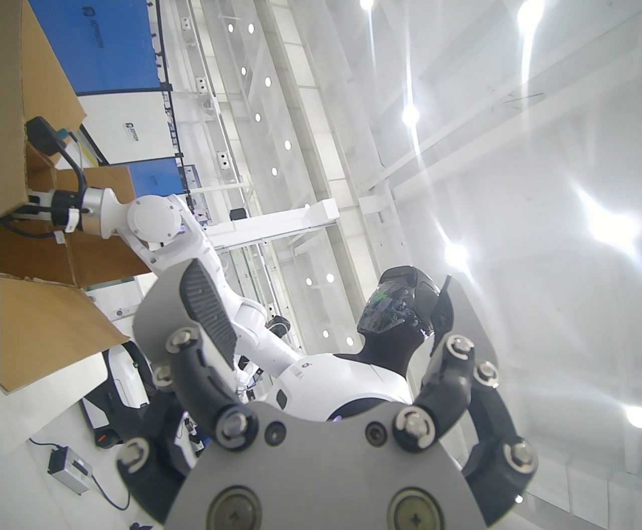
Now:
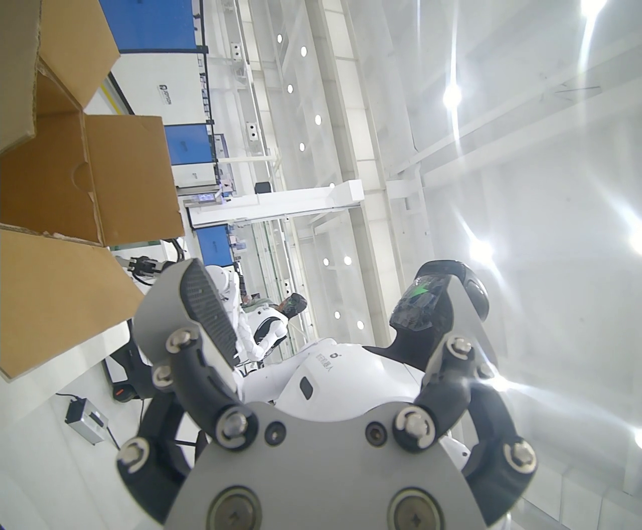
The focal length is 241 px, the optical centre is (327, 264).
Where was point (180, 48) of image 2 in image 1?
[144, 87]
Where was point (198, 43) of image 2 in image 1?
[162, 79]
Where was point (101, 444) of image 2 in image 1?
[87, 493]
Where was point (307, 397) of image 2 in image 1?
[283, 410]
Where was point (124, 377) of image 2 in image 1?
[105, 422]
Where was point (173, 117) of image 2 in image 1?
[141, 152]
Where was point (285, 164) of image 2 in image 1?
[259, 190]
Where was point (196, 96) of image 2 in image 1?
[164, 131]
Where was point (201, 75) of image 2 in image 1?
[167, 110]
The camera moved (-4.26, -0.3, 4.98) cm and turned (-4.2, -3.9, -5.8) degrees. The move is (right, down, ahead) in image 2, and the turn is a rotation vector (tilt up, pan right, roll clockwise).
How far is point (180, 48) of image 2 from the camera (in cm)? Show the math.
In image 1: (144, 87)
Lens distortion: too large to triangulate
Estimated depth ≈ 225.5 cm
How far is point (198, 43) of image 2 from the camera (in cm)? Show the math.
In image 1: (162, 79)
Lens distortion: too large to triangulate
Estimated depth ≈ 226.3 cm
